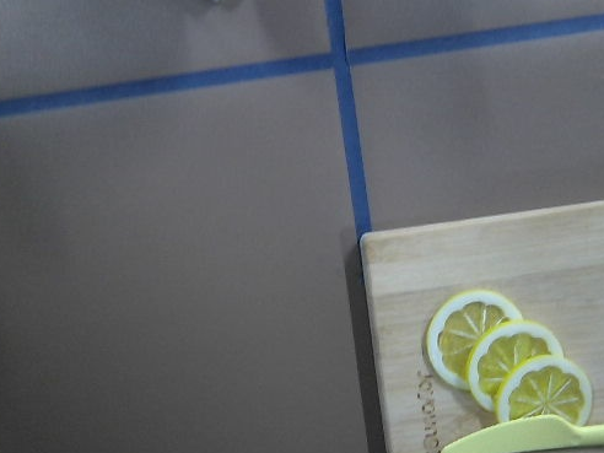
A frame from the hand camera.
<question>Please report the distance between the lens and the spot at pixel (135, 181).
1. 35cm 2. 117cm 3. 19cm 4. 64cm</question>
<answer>1. 35cm</answer>
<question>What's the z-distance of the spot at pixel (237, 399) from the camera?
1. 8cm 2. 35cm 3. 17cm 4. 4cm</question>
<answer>2. 35cm</answer>
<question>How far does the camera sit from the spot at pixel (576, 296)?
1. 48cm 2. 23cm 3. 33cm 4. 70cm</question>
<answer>3. 33cm</answer>
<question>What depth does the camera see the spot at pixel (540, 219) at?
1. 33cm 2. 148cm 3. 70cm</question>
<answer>1. 33cm</answer>
